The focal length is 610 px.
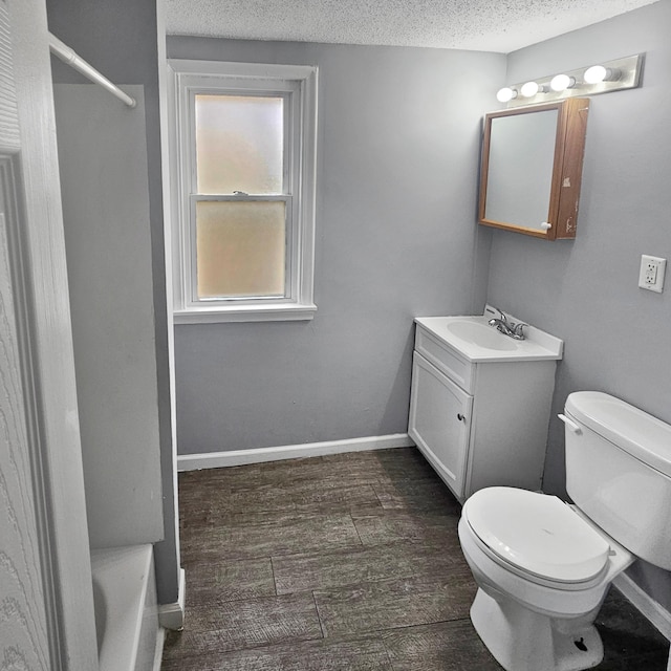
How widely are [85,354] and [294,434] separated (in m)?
1.70

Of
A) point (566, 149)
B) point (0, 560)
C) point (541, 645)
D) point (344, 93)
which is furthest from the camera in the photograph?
point (344, 93)

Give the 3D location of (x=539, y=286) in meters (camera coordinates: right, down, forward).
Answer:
(0.95, -0.23, 2.85)

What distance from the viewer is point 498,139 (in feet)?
9.53

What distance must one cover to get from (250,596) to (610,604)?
135 cm

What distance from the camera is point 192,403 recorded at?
124 inches

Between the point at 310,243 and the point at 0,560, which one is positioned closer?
the point at 0,560

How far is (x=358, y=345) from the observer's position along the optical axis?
3283mm

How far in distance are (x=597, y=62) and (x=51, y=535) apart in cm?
255

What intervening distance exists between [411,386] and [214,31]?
6.55 ft

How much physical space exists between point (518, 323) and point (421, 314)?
521mm

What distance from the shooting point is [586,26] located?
8.04ft

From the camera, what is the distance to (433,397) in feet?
10.1

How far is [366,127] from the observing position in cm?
298

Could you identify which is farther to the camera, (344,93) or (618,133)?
(344,93)

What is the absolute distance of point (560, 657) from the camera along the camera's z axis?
2.00 metres

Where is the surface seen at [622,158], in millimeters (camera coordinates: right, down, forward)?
(1073, -661, 2295)

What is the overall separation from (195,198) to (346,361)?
1.13 metres

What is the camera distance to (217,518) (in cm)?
279

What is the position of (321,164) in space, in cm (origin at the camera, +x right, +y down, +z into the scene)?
(-7, -83, 298)

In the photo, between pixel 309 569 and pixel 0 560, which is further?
pixel 309 569

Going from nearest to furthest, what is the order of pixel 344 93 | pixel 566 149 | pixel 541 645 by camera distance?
pixel 541 645
pixel 566 149
pixel 344 93

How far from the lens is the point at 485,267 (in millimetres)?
3309
